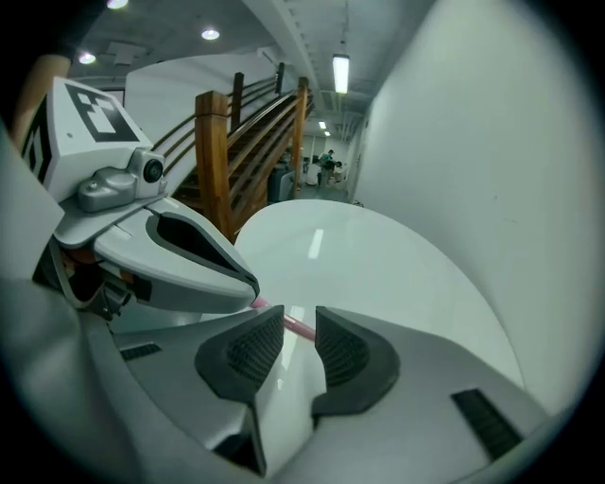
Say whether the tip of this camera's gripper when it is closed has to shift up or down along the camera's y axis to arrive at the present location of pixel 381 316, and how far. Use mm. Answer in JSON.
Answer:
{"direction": "down", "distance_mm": 56}

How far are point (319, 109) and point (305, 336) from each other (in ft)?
15.842

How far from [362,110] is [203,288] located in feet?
14.628

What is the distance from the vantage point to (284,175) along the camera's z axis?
6.897ft

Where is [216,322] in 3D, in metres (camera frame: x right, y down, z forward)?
(-0.045, 0.046, 0.065)

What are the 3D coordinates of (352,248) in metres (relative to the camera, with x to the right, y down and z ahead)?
(0.115, 0.022, 0.308)

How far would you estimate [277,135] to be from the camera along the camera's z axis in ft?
5.401

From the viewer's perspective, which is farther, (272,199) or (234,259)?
(272,199)

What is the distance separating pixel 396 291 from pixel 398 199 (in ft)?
2.797

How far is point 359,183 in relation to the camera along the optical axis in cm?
226.6

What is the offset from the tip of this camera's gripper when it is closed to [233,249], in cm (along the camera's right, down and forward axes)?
(-5.2, -4.4, 1.3)

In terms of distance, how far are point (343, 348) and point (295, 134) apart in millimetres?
3009

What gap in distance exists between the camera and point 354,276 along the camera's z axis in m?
0.234

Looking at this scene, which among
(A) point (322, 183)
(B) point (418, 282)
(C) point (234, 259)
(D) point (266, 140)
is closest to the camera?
(C) point (234, 259)

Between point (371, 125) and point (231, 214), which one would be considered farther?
point (371, 125)

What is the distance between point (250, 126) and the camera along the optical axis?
106.1 cm

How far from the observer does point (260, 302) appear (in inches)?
6.85

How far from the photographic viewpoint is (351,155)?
3.517m

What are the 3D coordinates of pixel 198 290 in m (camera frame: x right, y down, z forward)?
(-0.053, 0.027, 0.063)

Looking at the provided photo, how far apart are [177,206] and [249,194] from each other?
1.543 meters

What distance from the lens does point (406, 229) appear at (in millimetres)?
446

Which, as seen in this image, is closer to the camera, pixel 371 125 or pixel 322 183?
pixel 371 125

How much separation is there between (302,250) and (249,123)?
54.49 inches

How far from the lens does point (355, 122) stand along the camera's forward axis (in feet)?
10.486

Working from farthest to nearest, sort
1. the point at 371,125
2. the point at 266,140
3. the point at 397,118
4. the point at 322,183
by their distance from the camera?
1. the point at 322,183
2. the point at 371,125
3. the point at 266,140
4. the point at 397,118

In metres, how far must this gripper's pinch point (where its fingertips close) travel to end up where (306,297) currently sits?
0.092

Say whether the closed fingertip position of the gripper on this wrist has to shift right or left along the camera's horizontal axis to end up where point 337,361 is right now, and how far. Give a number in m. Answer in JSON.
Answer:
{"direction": "right", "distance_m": 0.031}
